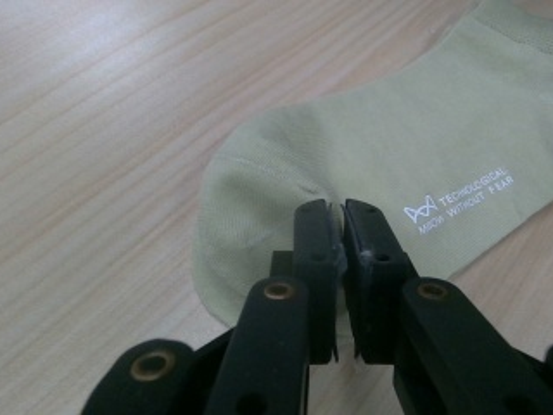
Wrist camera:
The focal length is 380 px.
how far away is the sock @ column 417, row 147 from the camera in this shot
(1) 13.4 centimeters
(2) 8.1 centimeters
1
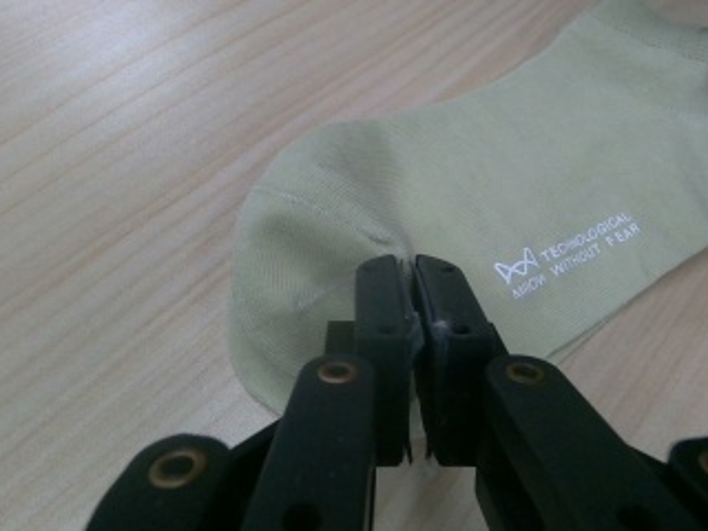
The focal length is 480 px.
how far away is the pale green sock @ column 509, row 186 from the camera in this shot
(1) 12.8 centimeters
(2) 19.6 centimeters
1
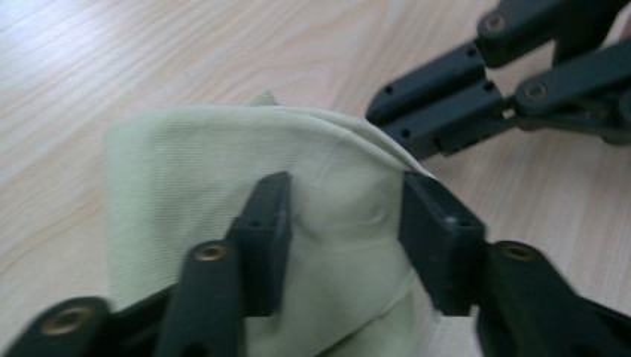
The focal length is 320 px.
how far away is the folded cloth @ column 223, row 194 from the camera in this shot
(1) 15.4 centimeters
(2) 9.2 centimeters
2
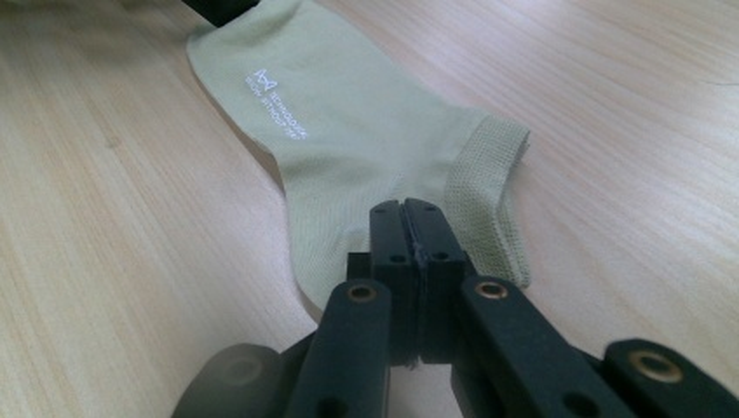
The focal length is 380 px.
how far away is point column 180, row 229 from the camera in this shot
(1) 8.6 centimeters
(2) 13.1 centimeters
2
